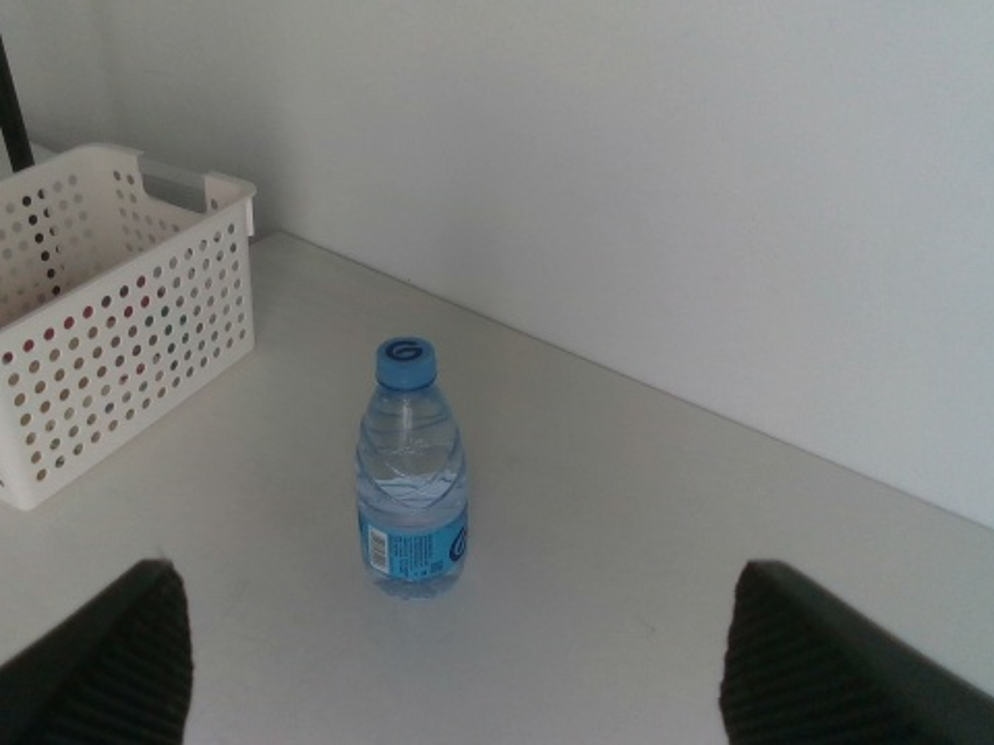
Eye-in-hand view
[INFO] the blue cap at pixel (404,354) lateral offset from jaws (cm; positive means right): -1.0
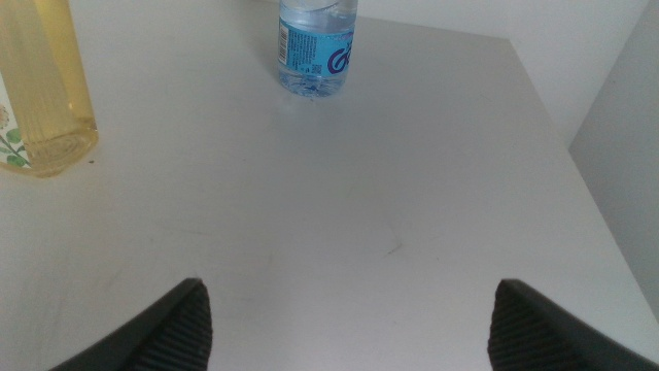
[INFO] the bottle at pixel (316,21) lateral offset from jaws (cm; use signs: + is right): -1.7
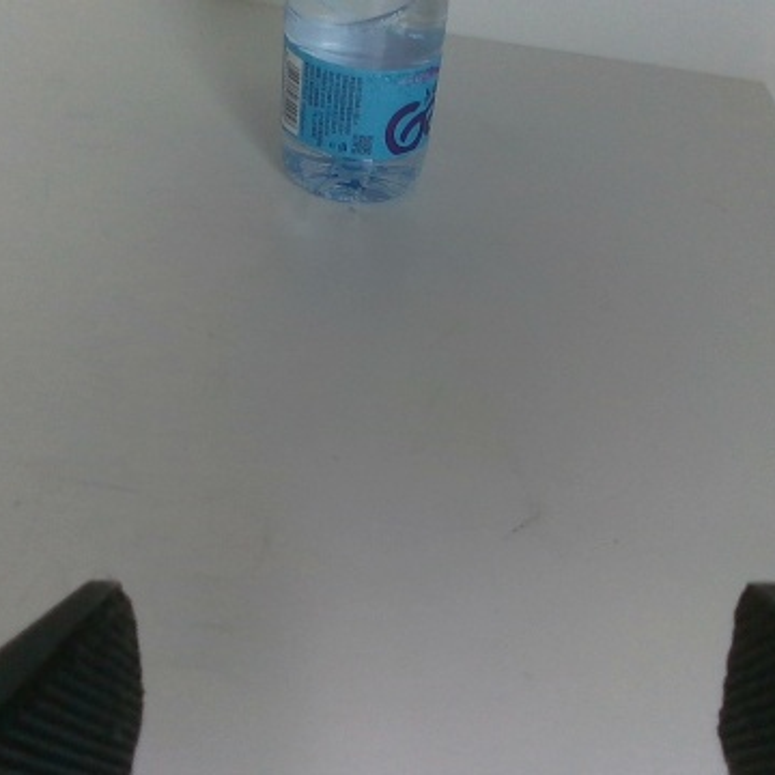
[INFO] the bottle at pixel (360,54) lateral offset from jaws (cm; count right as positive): -1.8
